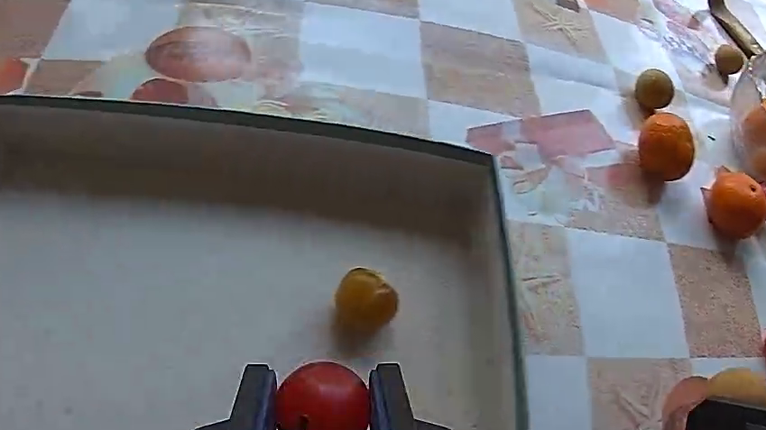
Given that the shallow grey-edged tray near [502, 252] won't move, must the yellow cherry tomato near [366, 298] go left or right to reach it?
right
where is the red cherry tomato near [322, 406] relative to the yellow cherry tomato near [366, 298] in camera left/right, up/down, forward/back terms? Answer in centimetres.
left 1.5; down 1.4; back 7.9
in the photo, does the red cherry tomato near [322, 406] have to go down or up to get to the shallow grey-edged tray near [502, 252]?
up
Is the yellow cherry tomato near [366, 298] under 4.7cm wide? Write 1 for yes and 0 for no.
1
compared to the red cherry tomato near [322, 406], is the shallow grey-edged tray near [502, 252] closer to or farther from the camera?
farther
